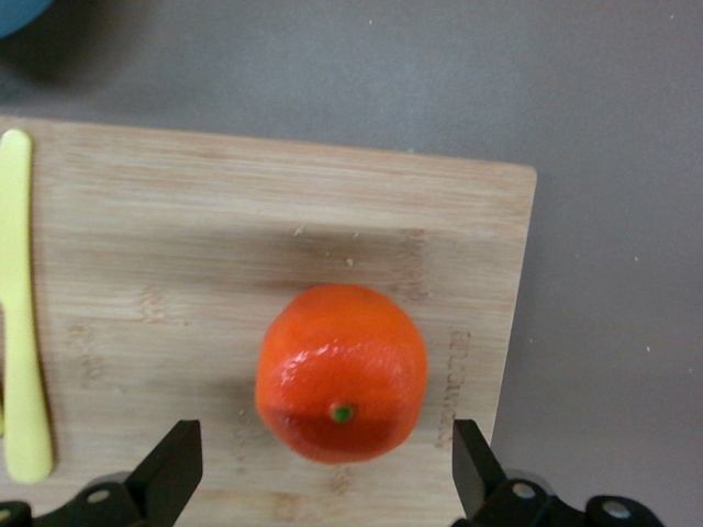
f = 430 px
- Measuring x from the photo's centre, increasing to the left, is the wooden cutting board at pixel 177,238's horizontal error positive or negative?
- Positive
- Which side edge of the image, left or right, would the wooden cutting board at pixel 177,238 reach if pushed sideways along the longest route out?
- Right
